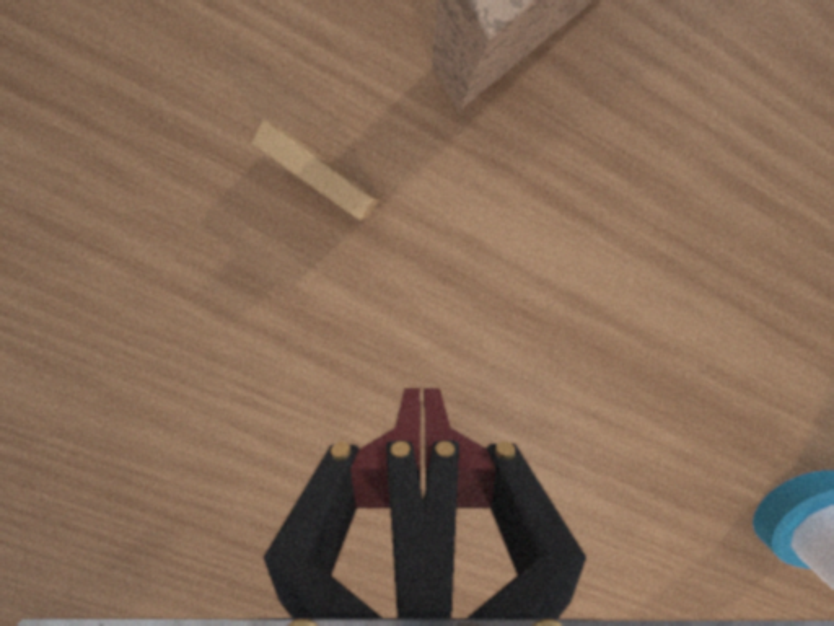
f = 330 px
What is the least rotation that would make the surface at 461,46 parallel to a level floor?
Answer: 90 degrees.
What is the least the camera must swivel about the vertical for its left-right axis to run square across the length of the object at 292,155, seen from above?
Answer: 57 degrees.
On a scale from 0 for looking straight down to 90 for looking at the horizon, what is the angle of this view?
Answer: 19 degrees.
